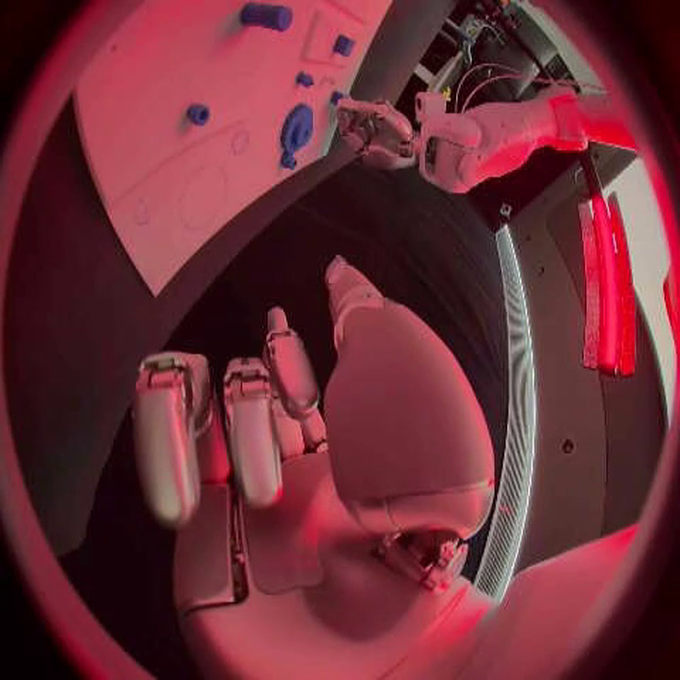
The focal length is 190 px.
How far into the scene is the surface at (267, 190), counting from the camera?
[A] 260 millimeters
[B] 120 millimeters
[C] 177 millimeters

A

Does the surface at (238, 235) or the surface at (245, 167) sit farther from the camera?
[A] the surface at (238, 235)
[B] the surface at (245, 167)

A

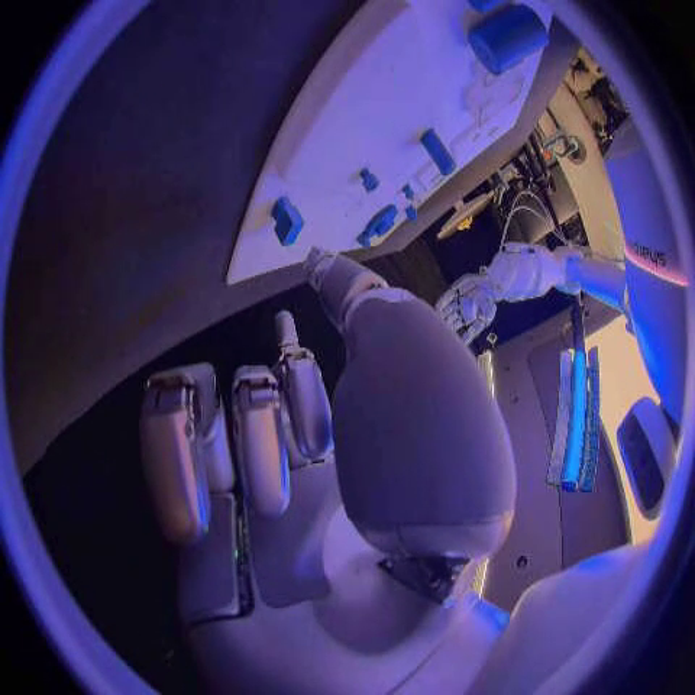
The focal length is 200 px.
How far into the scene is the surface at (236, 213), counting from the camera?
[A] 121 millimeters
[B] 1169 millimeters
[C] 548 millimeters
[D] 257 millimeters

A

Does the surface at (294, 229) or the surface at (222, 161) sit farther from the camera?
[A] the surface at (294, 229)
[B] the surface at (222, 161)

A

